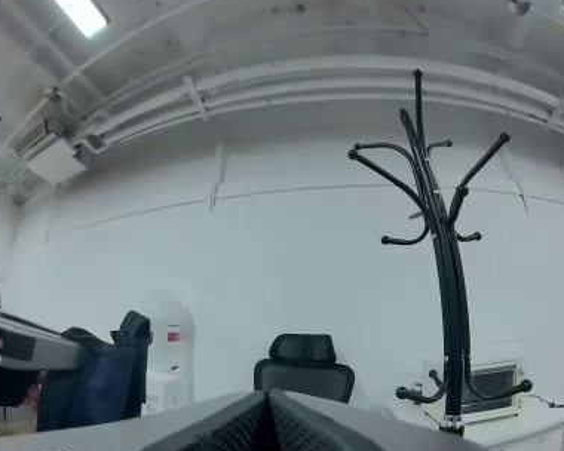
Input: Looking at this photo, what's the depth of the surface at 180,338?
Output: I'd say 1.24 m.
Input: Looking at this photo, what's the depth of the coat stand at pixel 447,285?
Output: I'd say 0.39 m.
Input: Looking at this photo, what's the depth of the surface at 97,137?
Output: I'd say 2.00 m.
